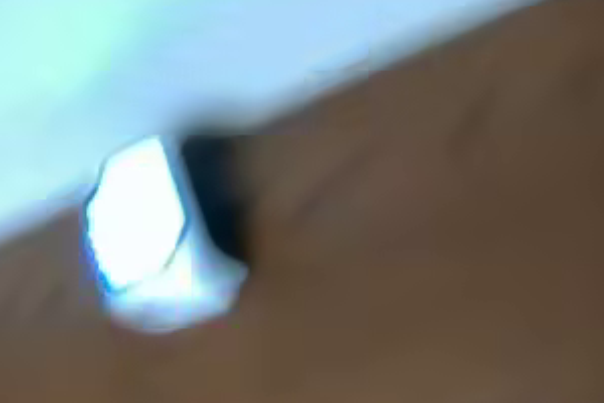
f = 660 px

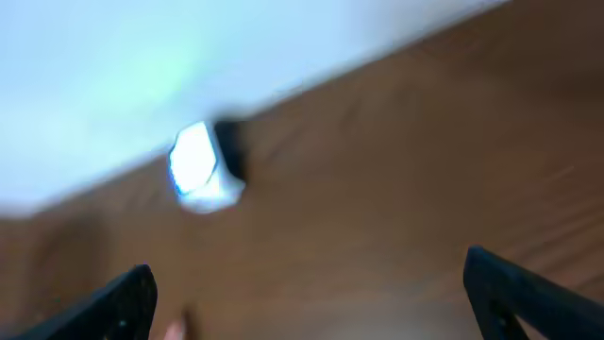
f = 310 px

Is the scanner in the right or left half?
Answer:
Left
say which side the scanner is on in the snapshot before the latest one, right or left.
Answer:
Left
